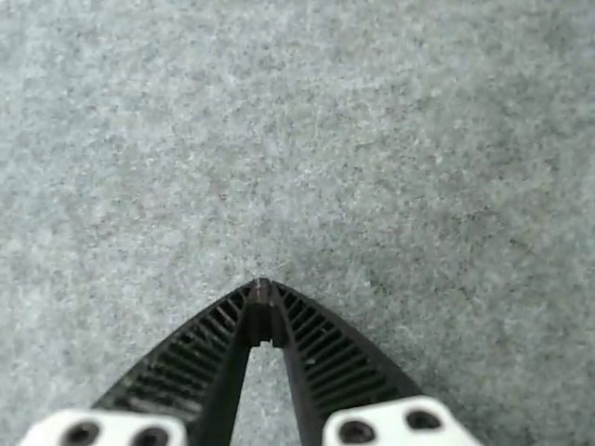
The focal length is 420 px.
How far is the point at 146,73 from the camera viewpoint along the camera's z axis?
144 mm

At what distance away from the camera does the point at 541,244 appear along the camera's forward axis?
11.9 cm

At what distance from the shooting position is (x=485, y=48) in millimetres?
126

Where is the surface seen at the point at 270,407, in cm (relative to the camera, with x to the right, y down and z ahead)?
(-0.5, 5.7, 13.0)

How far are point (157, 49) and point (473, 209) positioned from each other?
11.4 centimetres

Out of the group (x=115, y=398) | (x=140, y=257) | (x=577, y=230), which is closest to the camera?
(x=115, y=398)

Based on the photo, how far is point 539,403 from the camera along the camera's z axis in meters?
0.117

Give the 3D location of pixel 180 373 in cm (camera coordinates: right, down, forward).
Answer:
(-2.2, 3.2, 8.8)

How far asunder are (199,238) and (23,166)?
70 mm

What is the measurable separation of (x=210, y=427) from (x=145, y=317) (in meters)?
0.067

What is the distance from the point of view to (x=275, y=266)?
0.431ft

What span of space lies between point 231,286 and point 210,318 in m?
0.028

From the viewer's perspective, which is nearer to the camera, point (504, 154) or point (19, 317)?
point (504, 154)

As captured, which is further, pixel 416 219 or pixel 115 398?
pixel 416 219

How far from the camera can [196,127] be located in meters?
0.139

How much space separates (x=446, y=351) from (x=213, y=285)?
7.2 centimetres

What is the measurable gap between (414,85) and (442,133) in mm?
17

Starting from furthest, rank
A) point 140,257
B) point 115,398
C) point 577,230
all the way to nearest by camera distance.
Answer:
point 140,257 → point 577,230 → point 115,398

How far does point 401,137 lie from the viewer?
12.8 cm

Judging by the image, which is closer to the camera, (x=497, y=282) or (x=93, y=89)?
(x=497, y=282)

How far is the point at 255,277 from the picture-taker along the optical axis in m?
0.132

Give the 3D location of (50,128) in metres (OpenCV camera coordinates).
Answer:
(-0.083, -0.032, 0.149)

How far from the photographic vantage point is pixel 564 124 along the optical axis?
121mm
